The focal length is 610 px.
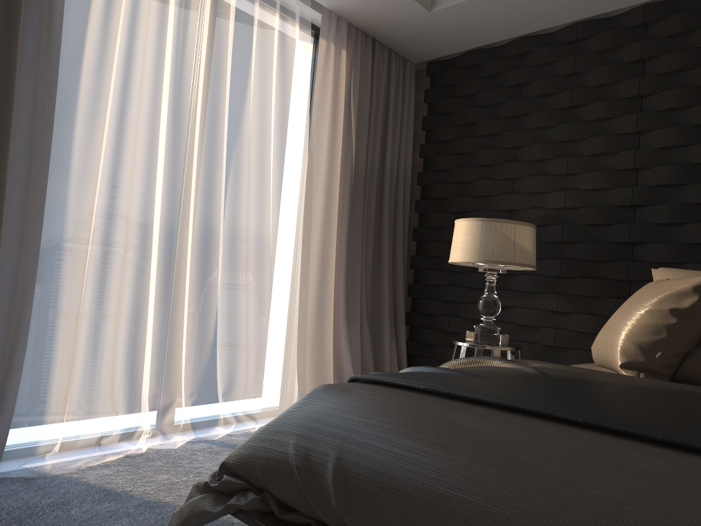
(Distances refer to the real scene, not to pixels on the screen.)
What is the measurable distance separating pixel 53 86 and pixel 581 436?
7.74ft

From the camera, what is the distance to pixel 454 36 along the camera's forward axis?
386 centimetres

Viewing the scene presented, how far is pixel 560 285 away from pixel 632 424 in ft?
7.71

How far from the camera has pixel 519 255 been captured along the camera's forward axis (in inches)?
117

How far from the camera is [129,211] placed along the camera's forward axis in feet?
9.35

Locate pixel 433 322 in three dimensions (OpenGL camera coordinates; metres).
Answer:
(0.57, -0.41, -4.11)

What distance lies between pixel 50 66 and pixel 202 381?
1.58 m

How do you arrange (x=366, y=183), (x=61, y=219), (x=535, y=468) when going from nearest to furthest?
(x=535, y=468) < (x=61, y=219) < (x=366, y=183)

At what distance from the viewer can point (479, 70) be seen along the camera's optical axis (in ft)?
13.1

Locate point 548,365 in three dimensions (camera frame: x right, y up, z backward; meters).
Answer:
(0.64, -0.33, -1.91)

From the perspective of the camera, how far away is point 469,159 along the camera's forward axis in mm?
4005

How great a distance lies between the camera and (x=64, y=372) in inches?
104

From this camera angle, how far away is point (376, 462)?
51.7 inches

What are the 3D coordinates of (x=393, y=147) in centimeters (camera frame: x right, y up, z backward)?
(31, 81, -428)

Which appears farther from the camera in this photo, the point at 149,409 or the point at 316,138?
the point at 316,138

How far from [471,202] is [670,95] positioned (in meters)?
1.37

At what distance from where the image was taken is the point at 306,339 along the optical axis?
3.72 m

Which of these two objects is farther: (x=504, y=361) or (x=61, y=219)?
(x=61, y=219)

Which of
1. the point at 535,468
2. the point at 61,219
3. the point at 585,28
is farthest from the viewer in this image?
the point at 585,28

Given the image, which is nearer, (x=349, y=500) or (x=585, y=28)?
(x=349, y=500)

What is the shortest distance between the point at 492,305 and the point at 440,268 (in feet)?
3.34

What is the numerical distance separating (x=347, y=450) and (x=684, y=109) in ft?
8.56

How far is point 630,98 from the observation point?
317cm
